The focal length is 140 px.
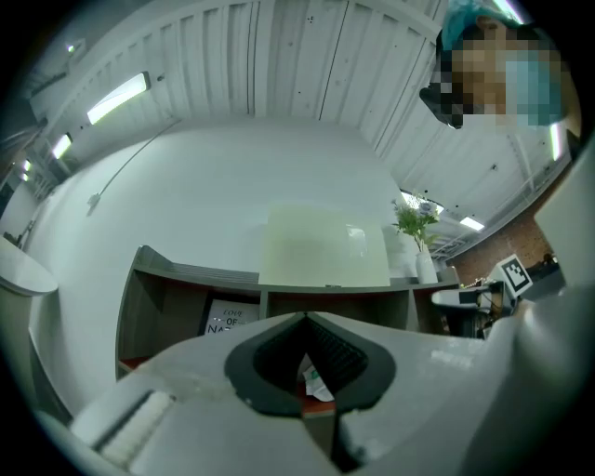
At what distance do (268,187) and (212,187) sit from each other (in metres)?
0.237

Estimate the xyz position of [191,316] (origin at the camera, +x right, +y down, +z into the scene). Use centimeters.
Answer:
(-27.7, 19.1, 27.4)

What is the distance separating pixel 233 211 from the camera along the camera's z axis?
457mm

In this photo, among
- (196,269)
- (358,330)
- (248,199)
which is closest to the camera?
(358,330)

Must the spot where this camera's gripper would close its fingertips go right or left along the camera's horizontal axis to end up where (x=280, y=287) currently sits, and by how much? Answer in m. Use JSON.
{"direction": "left", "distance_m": 0.045}

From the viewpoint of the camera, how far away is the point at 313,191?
56.1cm

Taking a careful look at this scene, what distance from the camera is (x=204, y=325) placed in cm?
25.6

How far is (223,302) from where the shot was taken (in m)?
0.302

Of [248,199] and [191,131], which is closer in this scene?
[248,199]

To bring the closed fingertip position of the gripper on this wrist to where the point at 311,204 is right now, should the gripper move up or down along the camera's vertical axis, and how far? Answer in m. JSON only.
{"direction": "up", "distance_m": 0.195}

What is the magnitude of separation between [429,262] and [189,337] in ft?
2.442

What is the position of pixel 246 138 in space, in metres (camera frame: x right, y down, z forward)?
(-0.360, -0.673, 0.758)

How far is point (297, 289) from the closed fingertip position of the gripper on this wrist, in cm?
13.0

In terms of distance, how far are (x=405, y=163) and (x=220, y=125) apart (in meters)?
2.182

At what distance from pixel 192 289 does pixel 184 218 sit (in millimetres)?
272

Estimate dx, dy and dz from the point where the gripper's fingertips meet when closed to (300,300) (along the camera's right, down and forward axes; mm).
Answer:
(-11, 96, 223)

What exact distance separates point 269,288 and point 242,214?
0.323 meters

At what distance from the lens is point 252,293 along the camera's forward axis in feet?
0.808

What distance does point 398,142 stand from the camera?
1.281m

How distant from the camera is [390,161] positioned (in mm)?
1515

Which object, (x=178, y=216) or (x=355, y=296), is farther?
(x=178, y=216)

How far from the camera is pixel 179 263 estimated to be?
13.28 inches

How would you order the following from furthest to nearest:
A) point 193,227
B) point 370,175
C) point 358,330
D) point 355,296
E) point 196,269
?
point 370,175, point 193,227, point 196,269, point 355,296, point 358,330

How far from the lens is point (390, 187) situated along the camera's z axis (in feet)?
2.273

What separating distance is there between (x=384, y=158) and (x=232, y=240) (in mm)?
1981

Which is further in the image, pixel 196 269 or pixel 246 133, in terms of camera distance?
pixel 246 133

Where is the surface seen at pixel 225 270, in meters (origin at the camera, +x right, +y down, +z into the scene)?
(-0.212, 0.081, 0.355)
